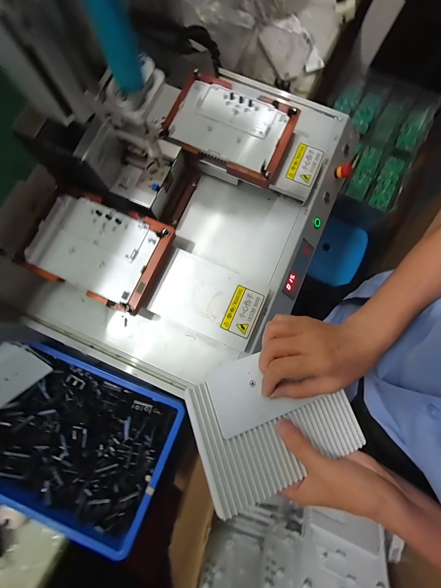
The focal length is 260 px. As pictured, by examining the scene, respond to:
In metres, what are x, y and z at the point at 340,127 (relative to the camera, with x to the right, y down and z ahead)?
(0.250, -0.347, 0.540)

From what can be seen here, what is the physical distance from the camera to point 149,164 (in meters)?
0.430

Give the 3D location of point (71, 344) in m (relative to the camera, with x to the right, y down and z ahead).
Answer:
(-0.264, 0.089, 0.460)

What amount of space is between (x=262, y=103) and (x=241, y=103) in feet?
0.129

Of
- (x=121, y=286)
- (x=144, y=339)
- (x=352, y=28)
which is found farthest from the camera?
(x=352, y=28)

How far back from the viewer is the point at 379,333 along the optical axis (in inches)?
11.42

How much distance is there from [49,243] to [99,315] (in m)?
0.144

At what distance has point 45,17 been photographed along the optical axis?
0.210 metres

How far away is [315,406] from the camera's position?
0.305m

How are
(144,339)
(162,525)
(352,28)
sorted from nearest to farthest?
(144,339)
(162,525)
(352,28)

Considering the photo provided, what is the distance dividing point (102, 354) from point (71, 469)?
0.854ft

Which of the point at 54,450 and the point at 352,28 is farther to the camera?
the point at 352,28

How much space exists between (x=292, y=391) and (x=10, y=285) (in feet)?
1.714

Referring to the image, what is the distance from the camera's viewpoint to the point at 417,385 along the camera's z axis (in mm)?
229

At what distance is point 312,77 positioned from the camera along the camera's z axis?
0.704 metres

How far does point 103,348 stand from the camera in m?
0.462

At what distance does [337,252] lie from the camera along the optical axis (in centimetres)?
96.1

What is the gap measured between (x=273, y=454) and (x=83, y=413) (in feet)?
1.478

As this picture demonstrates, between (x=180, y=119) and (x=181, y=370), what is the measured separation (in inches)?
17.42

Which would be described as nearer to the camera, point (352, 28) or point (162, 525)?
point (162, 525)

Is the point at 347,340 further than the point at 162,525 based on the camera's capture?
No

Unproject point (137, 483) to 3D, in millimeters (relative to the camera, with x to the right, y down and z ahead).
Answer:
(-162, 372, 509)

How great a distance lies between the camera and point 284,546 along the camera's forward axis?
0.566 metres
